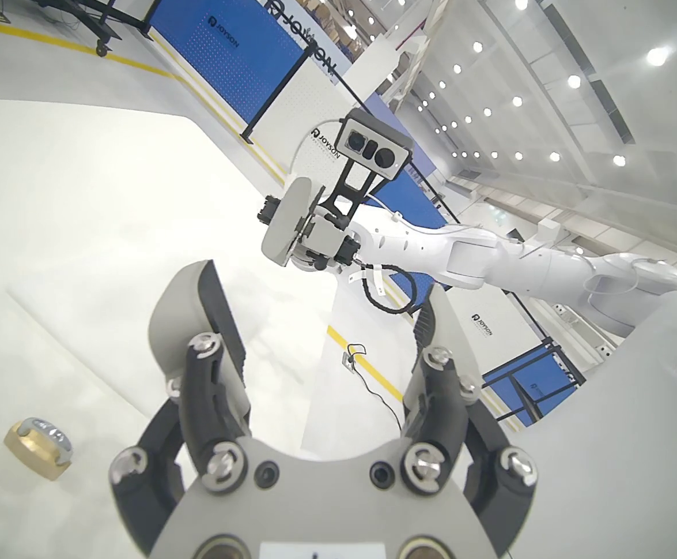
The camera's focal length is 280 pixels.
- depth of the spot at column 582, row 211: 5.15 m.
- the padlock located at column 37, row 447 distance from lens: 0.15 m.
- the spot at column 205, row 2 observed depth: 2.46 m.
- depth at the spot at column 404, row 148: 0.24 m.
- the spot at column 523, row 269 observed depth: 0.44 m.
